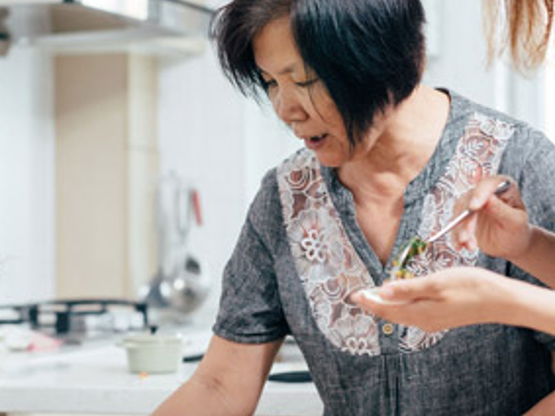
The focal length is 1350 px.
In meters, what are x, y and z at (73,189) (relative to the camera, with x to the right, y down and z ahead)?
(-0.58, -0.05, 3.83)

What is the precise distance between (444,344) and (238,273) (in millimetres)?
277

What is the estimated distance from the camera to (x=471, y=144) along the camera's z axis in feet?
5.17

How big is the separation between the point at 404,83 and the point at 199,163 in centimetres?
244

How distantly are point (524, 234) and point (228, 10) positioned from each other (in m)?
0.49

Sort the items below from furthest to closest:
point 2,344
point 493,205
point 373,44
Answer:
point 2,344
point 373,44
point 493,205

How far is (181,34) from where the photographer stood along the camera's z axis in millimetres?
3471

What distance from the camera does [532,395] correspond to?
1.55 m

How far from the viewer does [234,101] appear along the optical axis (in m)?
3.94

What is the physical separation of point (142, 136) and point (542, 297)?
9.78 ft

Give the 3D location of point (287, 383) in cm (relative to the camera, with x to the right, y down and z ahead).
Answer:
(2, 28, 214)

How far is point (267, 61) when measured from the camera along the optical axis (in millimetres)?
1522

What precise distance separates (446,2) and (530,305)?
3.15m

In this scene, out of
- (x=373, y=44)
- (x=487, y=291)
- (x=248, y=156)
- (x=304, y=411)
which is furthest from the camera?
(x=248, y=156)

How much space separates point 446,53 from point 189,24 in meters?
0.94

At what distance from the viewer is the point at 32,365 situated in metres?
2.52

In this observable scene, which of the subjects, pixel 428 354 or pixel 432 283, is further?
pixel 428 354

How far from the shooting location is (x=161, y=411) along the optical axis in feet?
5.36

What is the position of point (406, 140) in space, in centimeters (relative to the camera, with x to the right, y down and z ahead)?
(15, -8, 160)

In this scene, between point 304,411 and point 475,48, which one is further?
point 475,48

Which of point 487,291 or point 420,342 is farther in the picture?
point 420,342

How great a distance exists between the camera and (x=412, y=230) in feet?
5.09

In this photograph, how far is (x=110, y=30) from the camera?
11.1 ft
